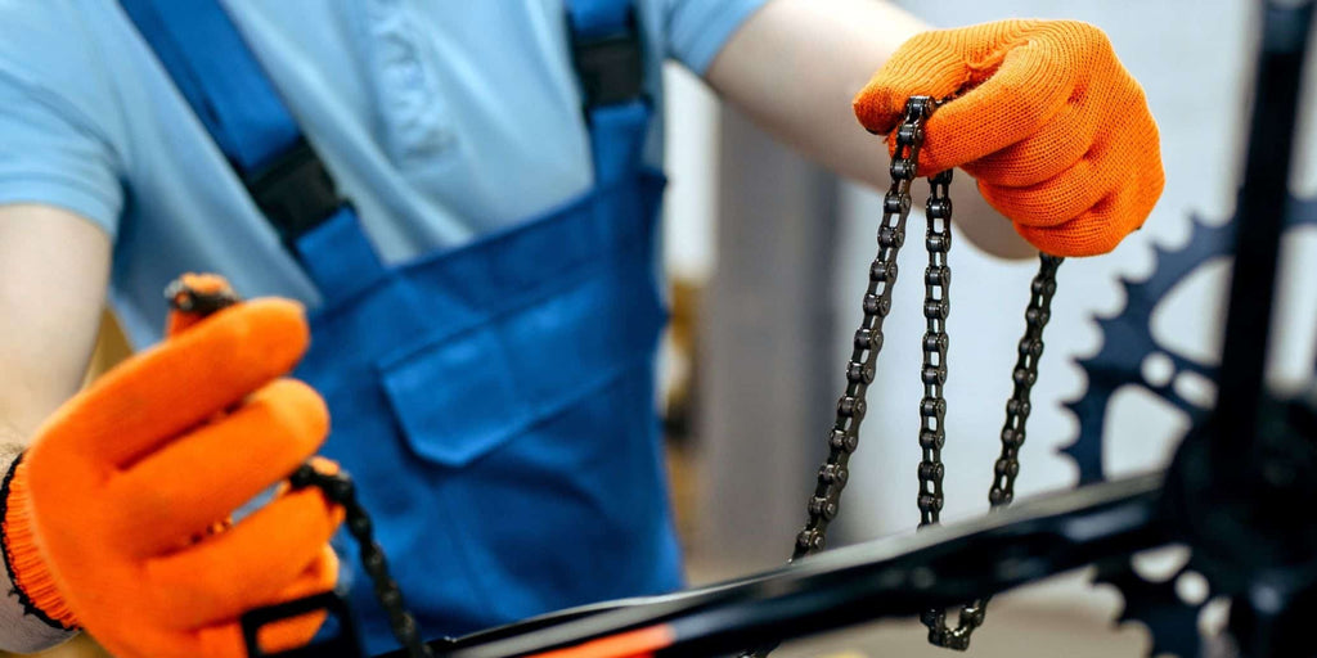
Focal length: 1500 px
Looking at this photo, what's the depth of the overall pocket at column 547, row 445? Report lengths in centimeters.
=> about 91 centimeters
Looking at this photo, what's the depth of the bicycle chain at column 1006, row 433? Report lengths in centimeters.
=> about 68 centimeters
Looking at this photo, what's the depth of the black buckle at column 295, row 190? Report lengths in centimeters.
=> about 79 centimeters
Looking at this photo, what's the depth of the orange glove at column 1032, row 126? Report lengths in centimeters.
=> about 64 centimeters
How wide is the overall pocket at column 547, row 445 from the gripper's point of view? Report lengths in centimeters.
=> about 15 centimeters
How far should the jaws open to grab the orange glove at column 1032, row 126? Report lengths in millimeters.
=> about 89 millimeters
